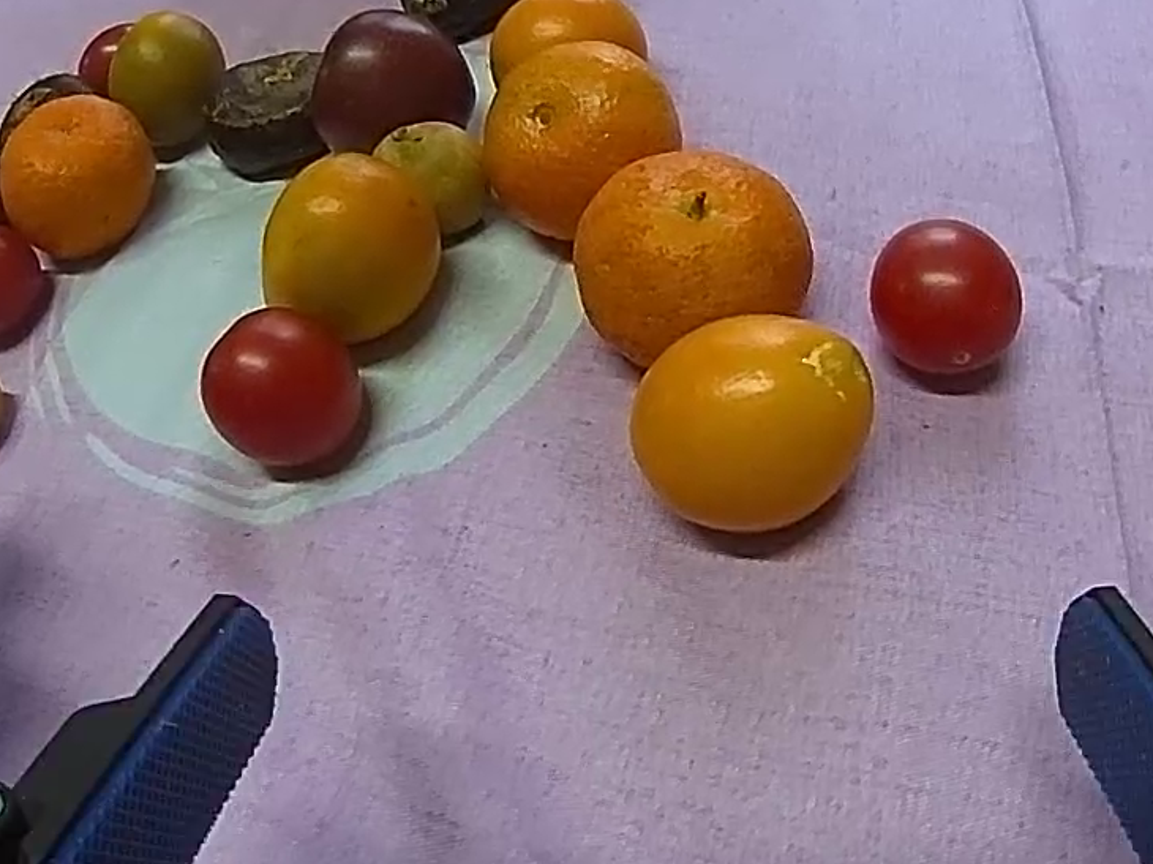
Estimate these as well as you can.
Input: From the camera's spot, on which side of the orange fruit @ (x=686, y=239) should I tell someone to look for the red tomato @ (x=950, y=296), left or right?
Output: right
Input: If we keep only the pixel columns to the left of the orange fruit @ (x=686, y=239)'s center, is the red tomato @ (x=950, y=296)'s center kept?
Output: no
